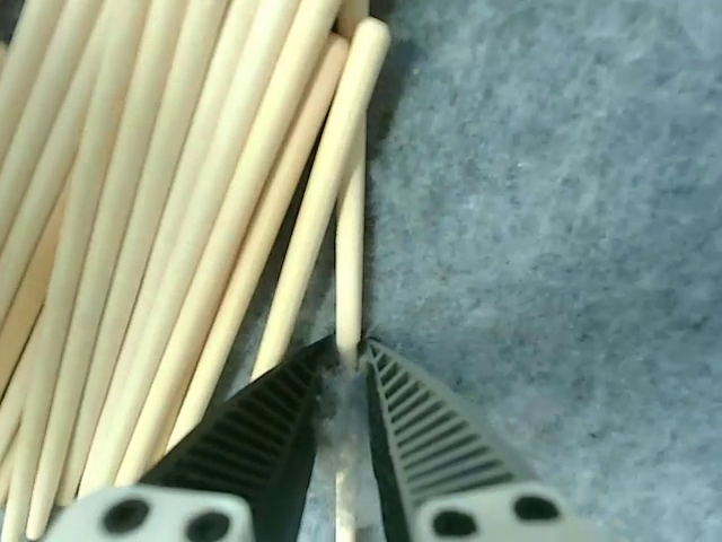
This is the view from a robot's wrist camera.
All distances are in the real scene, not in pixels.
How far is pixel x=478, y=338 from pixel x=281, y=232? Somewhere around 5 cm.
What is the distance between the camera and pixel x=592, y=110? Estimated at 10 cm.
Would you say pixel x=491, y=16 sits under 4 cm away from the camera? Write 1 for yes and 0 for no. 0
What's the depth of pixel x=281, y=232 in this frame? Its depth is about 11 cm.
